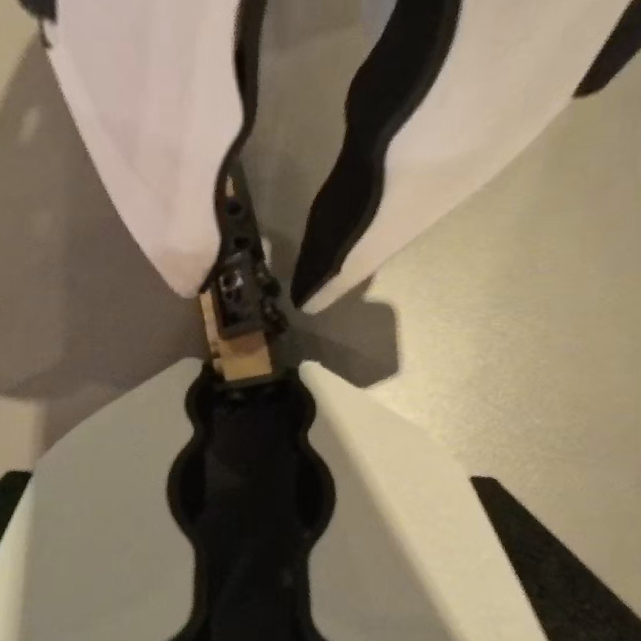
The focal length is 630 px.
Q: How much distance separates the camera from pixel (271, 186) in millimetres? Leave out the unit.
A: 168
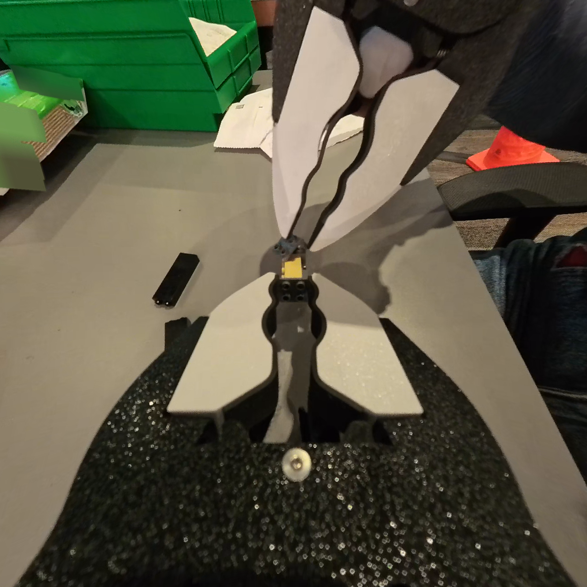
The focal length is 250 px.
Q: How much distance separates the camera from the small dark brick seen at (289, 246) in millimetres? Leave out the unit.
A: 154
